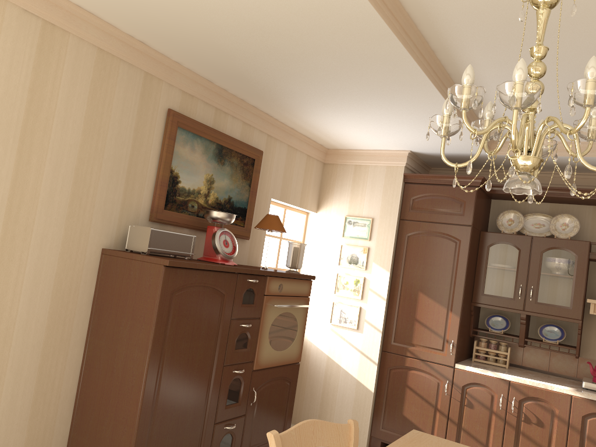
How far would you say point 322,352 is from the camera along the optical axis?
4.55 meters

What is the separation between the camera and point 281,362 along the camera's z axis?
3556 mm

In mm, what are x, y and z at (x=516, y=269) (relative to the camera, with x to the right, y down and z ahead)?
(1761, 368, 4159)

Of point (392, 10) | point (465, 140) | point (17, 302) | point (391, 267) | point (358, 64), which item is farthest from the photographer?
point (391, 267)

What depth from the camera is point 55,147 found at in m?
2.52

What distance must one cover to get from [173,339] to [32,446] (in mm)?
850

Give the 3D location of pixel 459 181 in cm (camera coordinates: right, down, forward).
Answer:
(130, -34, 417)

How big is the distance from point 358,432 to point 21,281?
5.52 feet

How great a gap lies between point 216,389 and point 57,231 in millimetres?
1238

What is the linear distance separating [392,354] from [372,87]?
229 cm

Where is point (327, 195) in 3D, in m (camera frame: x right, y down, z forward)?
(0.28, -0.25, 4.74)

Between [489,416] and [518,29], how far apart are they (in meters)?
2.80

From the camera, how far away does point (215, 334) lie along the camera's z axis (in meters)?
2.93

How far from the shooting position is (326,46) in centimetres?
254

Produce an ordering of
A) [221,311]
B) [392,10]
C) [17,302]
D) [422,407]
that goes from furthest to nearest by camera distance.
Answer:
[422,407] > [221,311] > [17,302] > [392,10]

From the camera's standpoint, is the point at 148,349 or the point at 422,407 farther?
the point at 422,407

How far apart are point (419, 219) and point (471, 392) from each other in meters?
1.41

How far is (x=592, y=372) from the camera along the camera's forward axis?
3.69m

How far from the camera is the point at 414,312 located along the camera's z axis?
422 centimetres

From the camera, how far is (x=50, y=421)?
103 inches

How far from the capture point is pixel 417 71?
268cm

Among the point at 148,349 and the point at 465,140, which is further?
the point at 465,140

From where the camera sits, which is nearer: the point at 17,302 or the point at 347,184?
the point at 17,302
